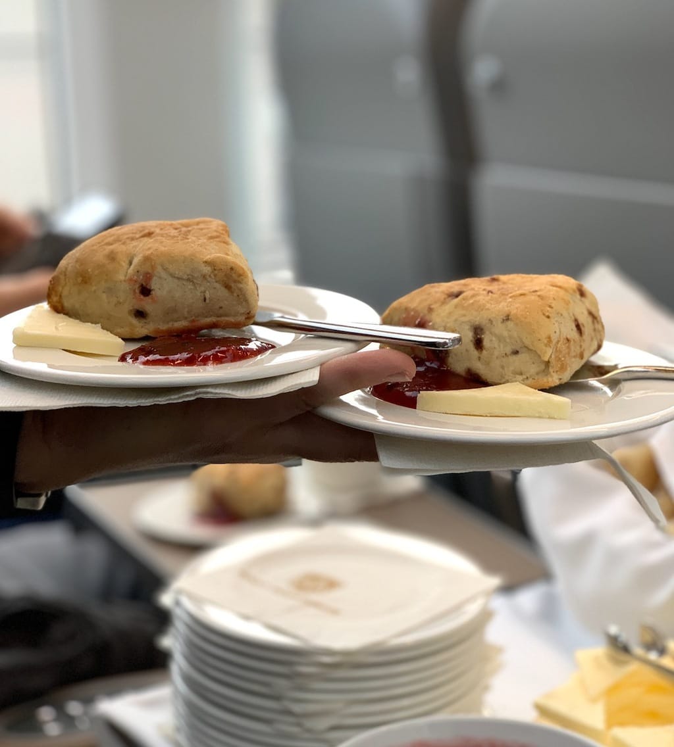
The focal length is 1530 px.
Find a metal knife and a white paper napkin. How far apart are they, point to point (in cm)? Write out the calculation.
Metal knife: pixel (361, 331), depth ≈ 59.7 cm
White paper napkin: pixel (338, 591), depth ≈ 83.3 cm
Difference across the image ≈ 13.5 cm
Depth difference = 83.3 − 59.7 = 23.6 cm
Distance = √(difference across the image² + depth difference²) = √(13.5² + 23.6²) = 27.2 cm
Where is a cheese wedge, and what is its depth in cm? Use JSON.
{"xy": [496, 402], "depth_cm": 58.8}
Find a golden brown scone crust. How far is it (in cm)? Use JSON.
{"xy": [509, 325], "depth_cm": 60.5}
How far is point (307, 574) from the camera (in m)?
0.858
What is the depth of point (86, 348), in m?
0.605
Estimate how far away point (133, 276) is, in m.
0.620
